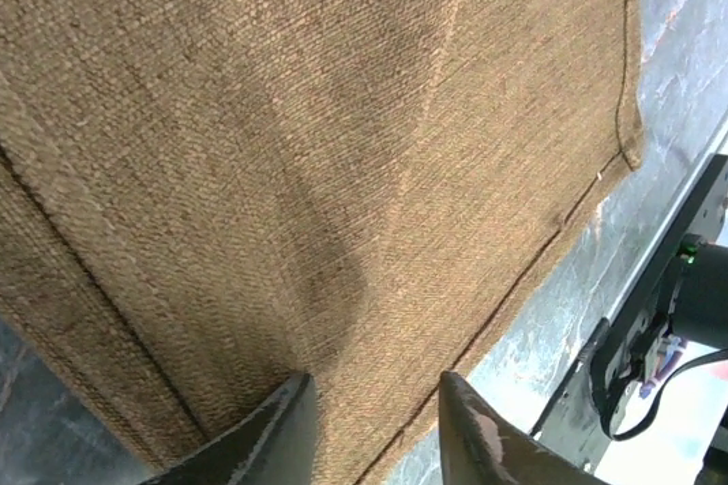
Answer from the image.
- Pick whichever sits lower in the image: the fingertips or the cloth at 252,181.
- the fingertips
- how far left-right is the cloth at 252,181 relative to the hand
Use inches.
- 0.9 in left
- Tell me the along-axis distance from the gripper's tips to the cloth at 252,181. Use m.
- 0.014 m
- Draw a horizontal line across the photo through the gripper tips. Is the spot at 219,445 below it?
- yes
